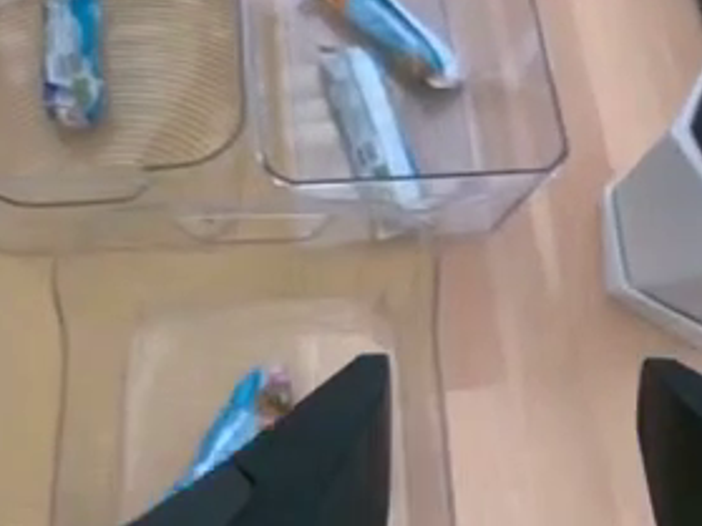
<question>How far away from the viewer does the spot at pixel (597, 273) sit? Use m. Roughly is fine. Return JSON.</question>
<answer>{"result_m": 0.49}</answer>
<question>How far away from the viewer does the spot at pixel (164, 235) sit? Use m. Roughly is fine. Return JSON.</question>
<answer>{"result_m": 0.49}</answer>
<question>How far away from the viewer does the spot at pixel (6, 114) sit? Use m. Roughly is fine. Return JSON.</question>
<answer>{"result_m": 0.52}</answer>
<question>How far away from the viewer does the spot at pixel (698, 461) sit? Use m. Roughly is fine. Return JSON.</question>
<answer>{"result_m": 0.08}</answer>
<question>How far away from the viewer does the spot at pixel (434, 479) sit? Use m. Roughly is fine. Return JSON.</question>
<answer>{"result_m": 0.44}</answer>
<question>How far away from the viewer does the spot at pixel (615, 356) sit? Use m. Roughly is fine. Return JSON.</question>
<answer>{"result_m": 0.47}</answer>
